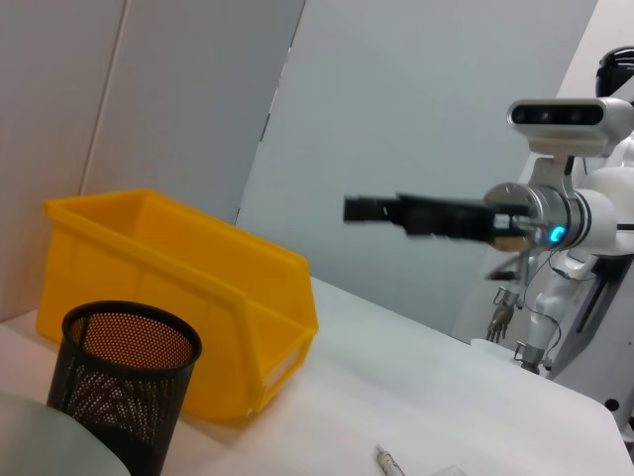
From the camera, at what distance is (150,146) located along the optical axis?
2.077 feet

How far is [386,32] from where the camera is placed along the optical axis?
873 mm

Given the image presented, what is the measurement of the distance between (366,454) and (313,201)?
1.614 ft

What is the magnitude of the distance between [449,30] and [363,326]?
44.0 cm

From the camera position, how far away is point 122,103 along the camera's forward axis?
55.9 centimetres

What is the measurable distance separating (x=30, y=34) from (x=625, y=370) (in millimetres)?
2091

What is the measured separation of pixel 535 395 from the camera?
2.510 ft

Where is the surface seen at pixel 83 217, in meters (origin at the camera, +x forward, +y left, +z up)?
(0.520, 0.194, 0.020)

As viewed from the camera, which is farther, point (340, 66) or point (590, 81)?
point (590, 81)

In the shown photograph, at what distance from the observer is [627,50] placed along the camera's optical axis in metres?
1.87

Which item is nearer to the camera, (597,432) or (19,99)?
(19,99)

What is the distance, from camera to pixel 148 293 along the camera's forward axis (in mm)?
468

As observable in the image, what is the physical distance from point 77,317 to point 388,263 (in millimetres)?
643

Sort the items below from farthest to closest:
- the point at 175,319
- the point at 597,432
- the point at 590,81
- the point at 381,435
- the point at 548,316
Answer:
1. the point at 590,81
2. the point at 548,316
3. the point at 597,432
4. the point at 381,435
5. the point at 175,319

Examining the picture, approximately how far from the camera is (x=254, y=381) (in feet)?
1.48

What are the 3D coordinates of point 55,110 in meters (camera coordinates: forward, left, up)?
(0.485, 0.202, 0.103)

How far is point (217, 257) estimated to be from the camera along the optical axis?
0.58m

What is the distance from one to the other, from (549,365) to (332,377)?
1.62 m

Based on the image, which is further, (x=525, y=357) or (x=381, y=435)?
(x=525, y=357)

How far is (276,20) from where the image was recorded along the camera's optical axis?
806 mm

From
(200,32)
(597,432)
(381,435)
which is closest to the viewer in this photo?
(381,435)

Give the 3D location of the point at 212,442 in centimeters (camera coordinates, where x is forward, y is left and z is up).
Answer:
(46.5, 7.5, -15.5)

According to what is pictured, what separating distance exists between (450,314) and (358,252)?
18.2 centimetres
